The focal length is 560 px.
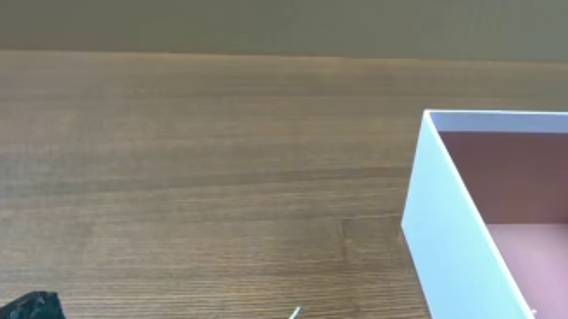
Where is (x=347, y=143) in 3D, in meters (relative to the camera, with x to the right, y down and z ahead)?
(0.055, -0.014, 0.474)

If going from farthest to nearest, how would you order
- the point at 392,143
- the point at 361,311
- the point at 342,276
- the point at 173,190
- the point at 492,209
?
the point at 392,143, the point at 173,190, the point at 492,209, the point at 342,276, the point at 361,311

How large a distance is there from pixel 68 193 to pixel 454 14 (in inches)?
17.24

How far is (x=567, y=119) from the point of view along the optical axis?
13.43 inches

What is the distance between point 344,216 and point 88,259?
0.166 m

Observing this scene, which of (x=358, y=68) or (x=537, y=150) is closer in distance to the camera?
(x=537, y=150)

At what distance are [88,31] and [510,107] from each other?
17.44 inches

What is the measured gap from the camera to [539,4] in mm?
605

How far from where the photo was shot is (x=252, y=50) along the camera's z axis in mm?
622

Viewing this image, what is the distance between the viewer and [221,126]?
0.491 metres

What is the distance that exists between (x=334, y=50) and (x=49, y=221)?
360 millimetres

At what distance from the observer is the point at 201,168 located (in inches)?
17.25

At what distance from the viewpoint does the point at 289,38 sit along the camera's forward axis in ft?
2.020

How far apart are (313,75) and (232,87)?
0.291 feet

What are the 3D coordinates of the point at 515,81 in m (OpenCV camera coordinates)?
(0.255, -0.085, 0.592)

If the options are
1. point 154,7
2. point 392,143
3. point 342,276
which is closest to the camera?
point 342,276

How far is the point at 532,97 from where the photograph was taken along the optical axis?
565 mm

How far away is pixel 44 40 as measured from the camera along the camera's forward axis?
0.606m

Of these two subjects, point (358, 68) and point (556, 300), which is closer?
point (556, 300)

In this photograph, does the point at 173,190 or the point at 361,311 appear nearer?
the point at 361,311

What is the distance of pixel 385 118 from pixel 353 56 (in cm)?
14.2

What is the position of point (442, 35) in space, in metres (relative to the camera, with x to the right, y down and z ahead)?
(0.182, -0.143, 0.621)

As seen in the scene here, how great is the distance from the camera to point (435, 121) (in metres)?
0.337
